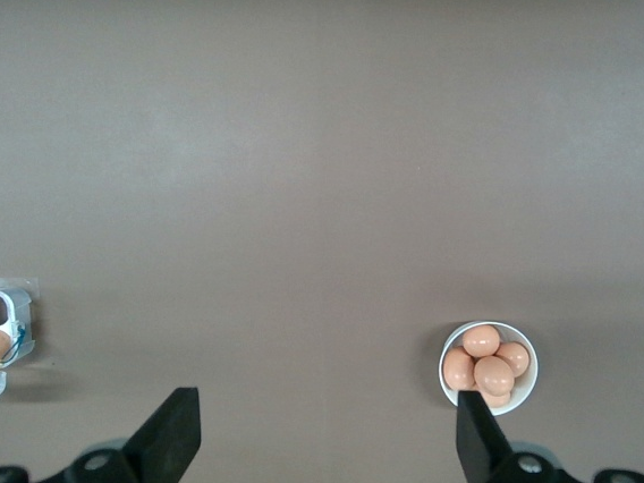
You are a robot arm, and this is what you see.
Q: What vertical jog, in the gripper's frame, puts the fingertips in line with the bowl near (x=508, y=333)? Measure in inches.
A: In the end effector's frame, the vertical correction needed to align with the bowl near (x=508, y=333) is 4.0 inches down.
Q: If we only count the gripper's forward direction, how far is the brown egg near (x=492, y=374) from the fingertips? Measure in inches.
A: Estimated 12.6 inches.
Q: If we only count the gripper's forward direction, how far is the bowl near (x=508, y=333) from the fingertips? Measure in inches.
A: Estimated 14.6 inches.
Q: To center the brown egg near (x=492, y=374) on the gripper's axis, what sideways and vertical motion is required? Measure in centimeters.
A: It's 16.4 centimeters right and 13.3 centimeters down in the gripper's frame.
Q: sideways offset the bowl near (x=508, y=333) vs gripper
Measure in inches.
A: Probably 7.8 inches right.
